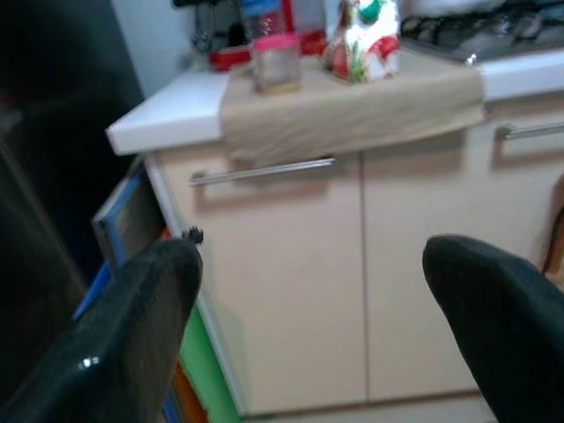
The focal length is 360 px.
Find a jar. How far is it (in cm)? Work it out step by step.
Pixel: (278, 64)
Endpoints: (253, 63), (299, 61)
Span in pixels = sqrt((299 - 253)**2 + (63 - 61)**2) = 46 px
Real span ~ 6.2 cm
Depth = focal length * real span / span in pixels = 360 * 6.2 / 46 = 48.5 cm
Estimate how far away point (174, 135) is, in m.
0.472
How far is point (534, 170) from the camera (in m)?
0.523
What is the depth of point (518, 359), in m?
0.065
